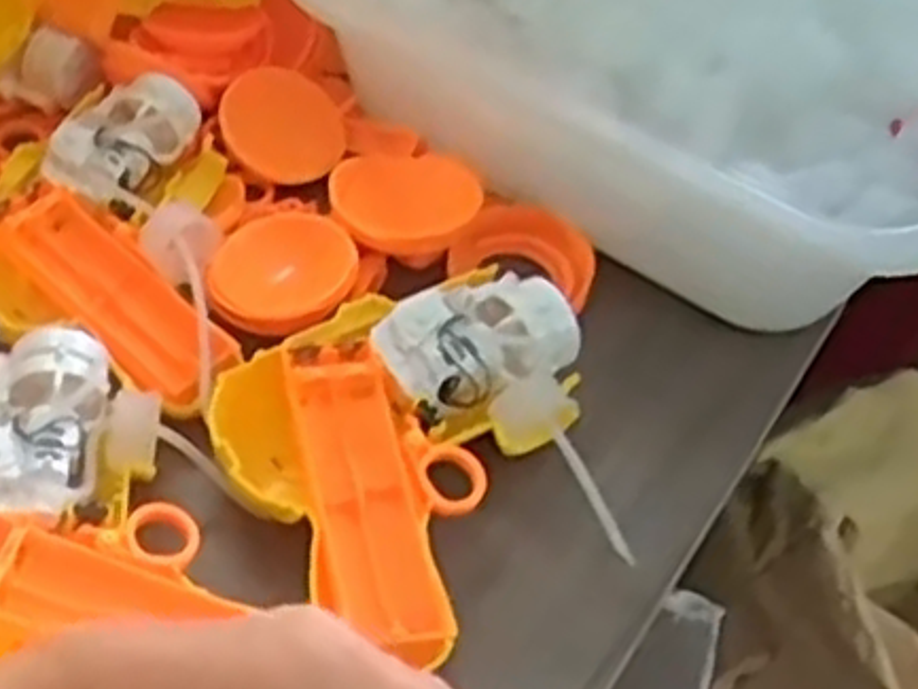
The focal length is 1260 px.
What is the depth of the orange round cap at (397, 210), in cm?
50.8
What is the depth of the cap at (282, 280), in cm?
49.3
